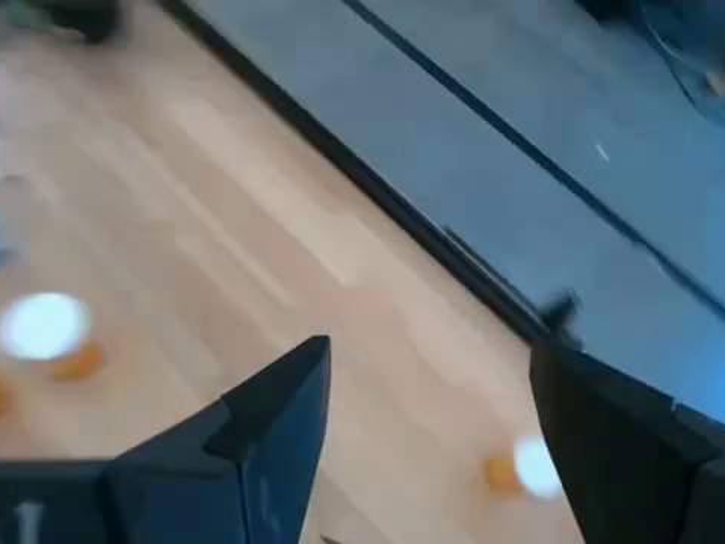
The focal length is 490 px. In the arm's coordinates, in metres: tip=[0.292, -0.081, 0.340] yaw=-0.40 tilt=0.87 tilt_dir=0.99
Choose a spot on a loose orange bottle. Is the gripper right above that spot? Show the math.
Loose orange bottle: pixel (523, 469)
Spot straight below the gripper: (312, 485)
Gap right in the picture ≈ 0.169 m
Gap up in the picture ≈ 0.013 m
Picture right, in the arm's axes = (cos(yaw), sin(yaw)) = (cos(-0.40), sin(-0.40)) = (0.921, -0.389)
Picture up, in the arm's axes = (-sin(yaw), cos(yaw)) = (0.389, 0.921)
Move = gap right · picture right + gap up · picture up = 0.169 · (0.921, -0.389) + 0.013 · (0.389, 0.921) = (0.161, -0.054) m
Target = tip + move = (0.292, -0.081) + (0.161, -0.054) = (0.453, -0.135) m
Distance to move = √(0.161² + (-0.054)²) = 0.170 m
Lined up (within 0.02 m)? 0.170 ≥ 0.02, so no
